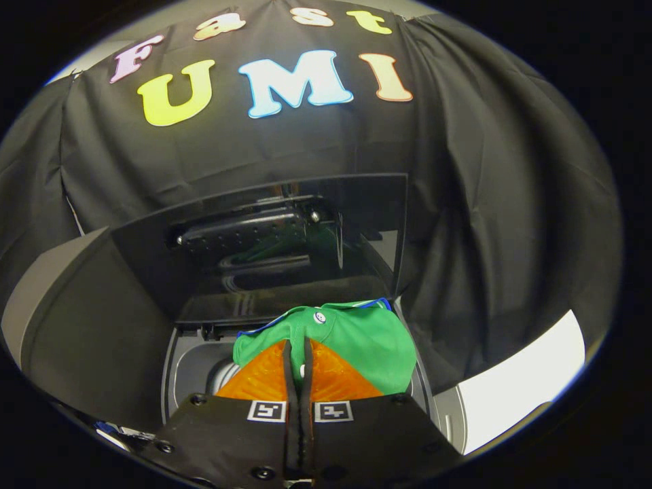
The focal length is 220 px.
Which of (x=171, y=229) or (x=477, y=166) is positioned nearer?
(x=171, y=229)

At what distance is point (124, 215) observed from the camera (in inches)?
23.74

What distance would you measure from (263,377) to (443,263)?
3.273ft

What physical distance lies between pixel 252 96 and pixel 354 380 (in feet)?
2.777

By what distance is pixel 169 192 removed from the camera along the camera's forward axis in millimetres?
643

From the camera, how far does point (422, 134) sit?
0.721 metres

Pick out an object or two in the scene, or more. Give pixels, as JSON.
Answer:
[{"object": "green garment", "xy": [365, 336]}, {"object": "washing machine", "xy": [188, 367]}]

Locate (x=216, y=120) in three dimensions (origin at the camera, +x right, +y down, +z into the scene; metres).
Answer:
(-0.354, -0.493, 0.576)

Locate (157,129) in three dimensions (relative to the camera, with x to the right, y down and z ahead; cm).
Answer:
(-58.3, -49.3, 51.7)

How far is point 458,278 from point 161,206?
4.001 ft

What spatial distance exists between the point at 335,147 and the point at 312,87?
273 millimetres

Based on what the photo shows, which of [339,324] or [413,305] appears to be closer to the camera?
[339,324]

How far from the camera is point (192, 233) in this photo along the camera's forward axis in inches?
8.78

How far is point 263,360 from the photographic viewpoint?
0.104 meters

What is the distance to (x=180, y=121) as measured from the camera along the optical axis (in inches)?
21.10

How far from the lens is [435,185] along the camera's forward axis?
0.824 metres

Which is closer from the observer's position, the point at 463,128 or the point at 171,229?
the point at 171,229

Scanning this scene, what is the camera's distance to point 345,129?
67.4 cm
